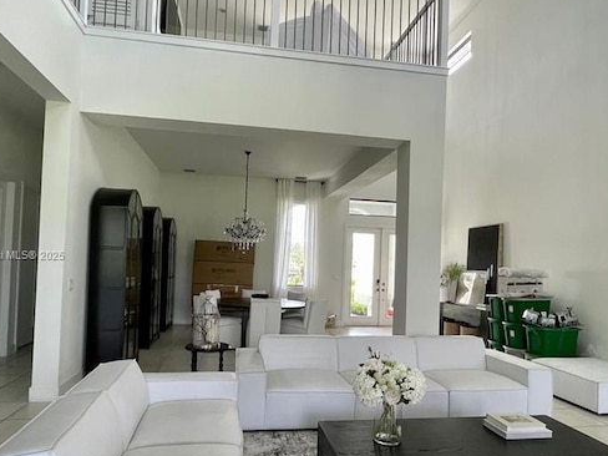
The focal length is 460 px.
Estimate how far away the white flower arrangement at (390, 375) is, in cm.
238.1
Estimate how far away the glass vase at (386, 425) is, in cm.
245.1
